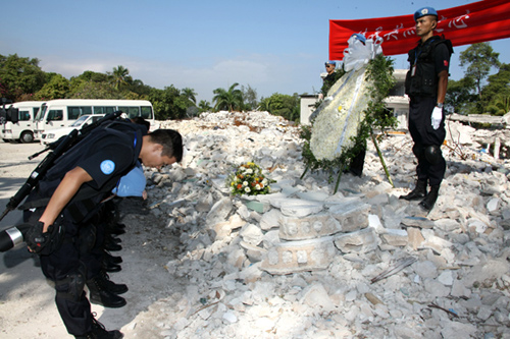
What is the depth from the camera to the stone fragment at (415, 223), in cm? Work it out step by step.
Edges: (401, 220), (433, 224)
True span across the view ~ 32.6 cm
Span in pixels = sqrt((433 - 401)**2 + (224 - 220)**2) = 32 px
Focal length ~ 320 px
Depth = focal length * true span / span in pixels = 320 * 32.6 / 32 = 326.0 cm
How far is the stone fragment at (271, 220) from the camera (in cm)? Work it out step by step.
Edges: (271, 209), (271, 229)
True span across the view ~ 21.0 cm
Span in pixels = 229 - 209 = 20 px
Depth = focal length * true span / span in pixels = 320 * 21.0 / 20 = 336.0 cm
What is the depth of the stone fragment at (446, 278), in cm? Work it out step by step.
Edges: (437, 278), (453, 278)
True span across the view ~ 13.3 cm
Span in pixels = 453 - 437 = 16 px
Depth = focal length * true span / span in pixels = 320 * 13.3 / 16 = 266.0 cm
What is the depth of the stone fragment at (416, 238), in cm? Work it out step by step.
Edges: (415, 227), (415, 250)
True span across the view ~ 21.3 cm
Span in pixels = 250 - 227 = 23 px
Depth = focal length * true span / span in pixels = 320 * 21.3 / 23 = 296.3 cm
